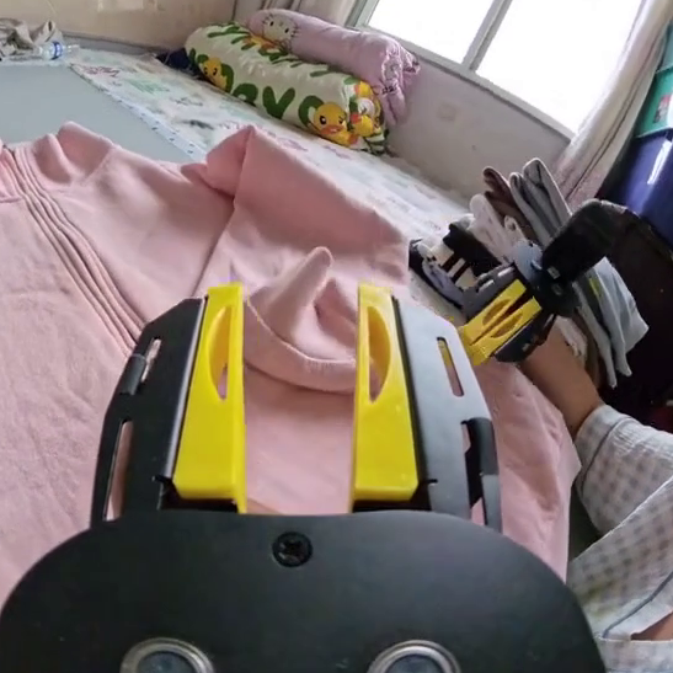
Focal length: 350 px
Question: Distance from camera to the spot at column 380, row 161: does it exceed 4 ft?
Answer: yes

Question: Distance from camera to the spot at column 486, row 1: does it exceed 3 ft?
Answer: yes

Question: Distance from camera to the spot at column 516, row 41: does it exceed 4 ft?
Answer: yes

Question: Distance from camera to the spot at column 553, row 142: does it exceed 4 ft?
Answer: yes

